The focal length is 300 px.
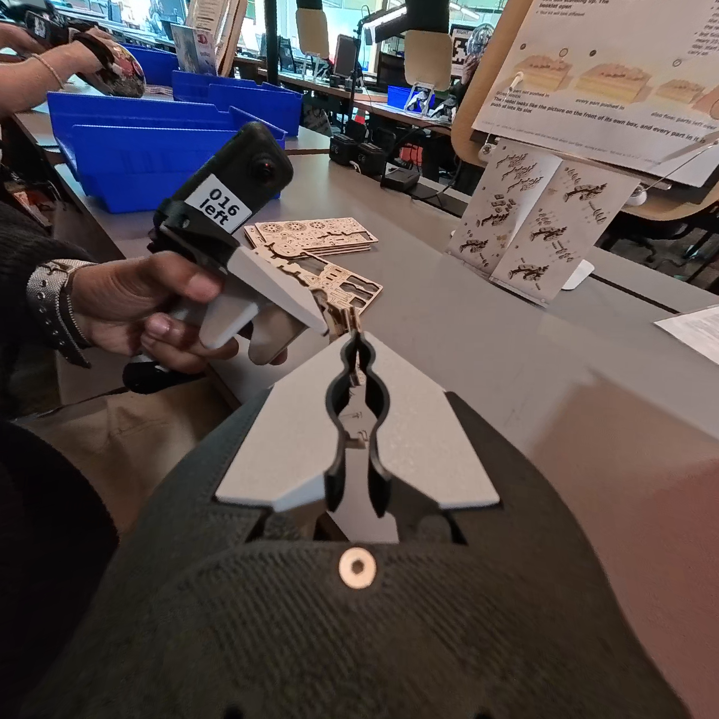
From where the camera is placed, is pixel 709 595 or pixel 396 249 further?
pixel 396 249

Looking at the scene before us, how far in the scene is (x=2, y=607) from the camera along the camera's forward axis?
13.6cm

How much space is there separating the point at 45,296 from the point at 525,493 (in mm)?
282

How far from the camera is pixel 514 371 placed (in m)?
0.31

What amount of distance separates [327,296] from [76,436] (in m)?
0.28

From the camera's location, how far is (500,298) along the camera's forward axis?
1.372 feet

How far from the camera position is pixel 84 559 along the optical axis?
0.18 metres

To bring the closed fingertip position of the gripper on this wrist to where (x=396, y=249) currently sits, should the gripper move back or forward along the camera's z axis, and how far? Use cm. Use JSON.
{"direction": "forward", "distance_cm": 32.8}

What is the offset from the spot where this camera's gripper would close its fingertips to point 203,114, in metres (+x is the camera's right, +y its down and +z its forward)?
(-0.293, -0.448, 0.416)

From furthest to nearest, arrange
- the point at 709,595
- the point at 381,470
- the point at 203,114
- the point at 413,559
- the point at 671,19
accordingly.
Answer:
the point at 203,114 > the point at 671,19 > the point at 709,595 > the point at 381,470 > the point at 413,559

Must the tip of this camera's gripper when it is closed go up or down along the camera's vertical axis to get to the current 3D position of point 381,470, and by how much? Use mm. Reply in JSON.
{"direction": "down", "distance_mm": 41}

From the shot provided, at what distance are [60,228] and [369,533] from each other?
2.578ft

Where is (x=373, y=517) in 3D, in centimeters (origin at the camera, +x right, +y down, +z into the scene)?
(0.9, 10.1, 19.3)

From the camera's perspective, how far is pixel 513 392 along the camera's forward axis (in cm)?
29.2

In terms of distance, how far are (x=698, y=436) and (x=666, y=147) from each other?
1.056ft

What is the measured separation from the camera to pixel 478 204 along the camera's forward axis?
1.464 feet

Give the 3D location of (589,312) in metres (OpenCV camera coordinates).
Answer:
(0.325, -0.067, 0.426)

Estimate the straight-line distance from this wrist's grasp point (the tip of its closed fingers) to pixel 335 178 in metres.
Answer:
0.70

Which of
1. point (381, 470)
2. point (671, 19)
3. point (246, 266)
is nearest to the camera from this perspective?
point (381, 470)

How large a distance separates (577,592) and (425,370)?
249mm

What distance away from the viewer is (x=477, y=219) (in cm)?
45.1

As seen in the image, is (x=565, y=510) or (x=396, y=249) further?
(x=396, y=249)

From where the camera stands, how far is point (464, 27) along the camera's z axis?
2450mm

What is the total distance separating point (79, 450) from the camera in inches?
10.70

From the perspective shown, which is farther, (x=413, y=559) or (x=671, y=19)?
(x=671, y=19)

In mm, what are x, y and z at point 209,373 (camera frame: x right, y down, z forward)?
(-131, 12, 263)

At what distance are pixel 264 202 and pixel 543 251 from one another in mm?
360
